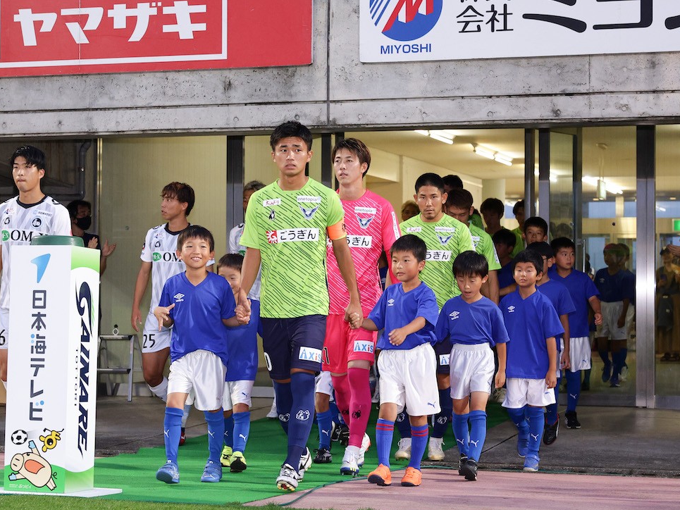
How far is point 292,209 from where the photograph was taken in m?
6.11

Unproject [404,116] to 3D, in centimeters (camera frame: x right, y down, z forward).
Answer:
(56, -120, 905)

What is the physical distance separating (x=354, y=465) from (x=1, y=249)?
3.09 metres

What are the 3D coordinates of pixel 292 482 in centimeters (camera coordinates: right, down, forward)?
(-26, 126, 577)

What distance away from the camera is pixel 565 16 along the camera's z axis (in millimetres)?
8708

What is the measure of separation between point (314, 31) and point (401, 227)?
92.8 inches

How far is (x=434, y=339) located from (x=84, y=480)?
225cm

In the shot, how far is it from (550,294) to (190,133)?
3.57 m

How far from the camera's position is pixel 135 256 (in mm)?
12214

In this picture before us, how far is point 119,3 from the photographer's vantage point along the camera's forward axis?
31.4 feet

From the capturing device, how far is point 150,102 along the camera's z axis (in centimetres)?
950

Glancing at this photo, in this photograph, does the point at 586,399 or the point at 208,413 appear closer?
the point at 208,413

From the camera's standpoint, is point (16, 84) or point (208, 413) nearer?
point (208, 413)

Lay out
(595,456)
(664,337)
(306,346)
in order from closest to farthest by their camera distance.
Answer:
(306,346) < (595,456) < (664,337)

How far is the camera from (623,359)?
1069 cm

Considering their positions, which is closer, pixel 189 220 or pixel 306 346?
pixel 306 346

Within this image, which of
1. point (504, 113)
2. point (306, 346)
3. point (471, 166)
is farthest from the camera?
point (471, 166)

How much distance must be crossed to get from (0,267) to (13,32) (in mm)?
3187

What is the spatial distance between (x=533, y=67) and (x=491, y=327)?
2.90 metres

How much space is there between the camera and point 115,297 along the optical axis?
12.2 m

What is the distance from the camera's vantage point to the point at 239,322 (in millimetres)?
6287

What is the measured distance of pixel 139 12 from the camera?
951 cm

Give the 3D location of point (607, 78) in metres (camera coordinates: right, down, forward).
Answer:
(2.22, -1.46, 8.70)
